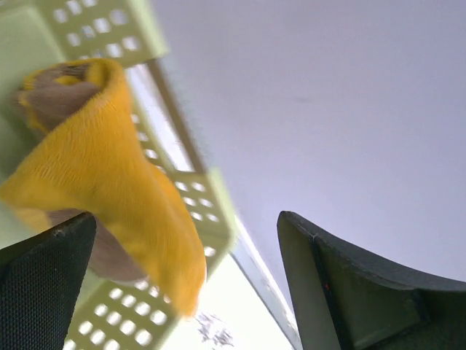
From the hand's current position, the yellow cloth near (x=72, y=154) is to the left.
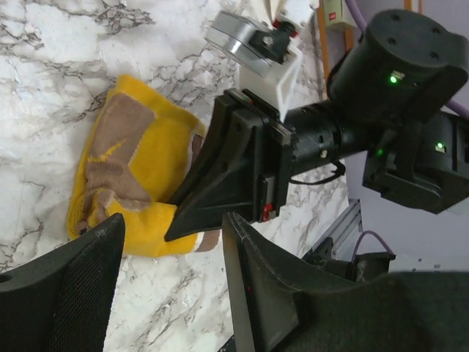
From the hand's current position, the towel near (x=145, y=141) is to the left.
